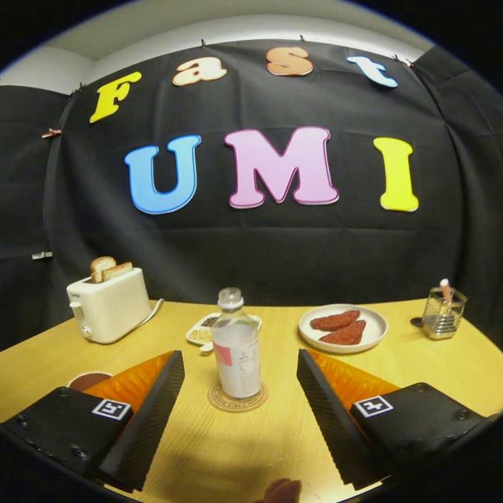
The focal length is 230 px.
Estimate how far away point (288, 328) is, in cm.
50.5
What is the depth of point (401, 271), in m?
0.66
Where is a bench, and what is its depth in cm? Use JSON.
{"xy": [419, 363], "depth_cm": 29.5}
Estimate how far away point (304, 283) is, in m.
0.73
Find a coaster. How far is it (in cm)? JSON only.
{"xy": [237, 398], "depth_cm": 26.4}
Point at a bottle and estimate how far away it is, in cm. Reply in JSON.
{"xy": [237, 346], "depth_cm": 24.7}
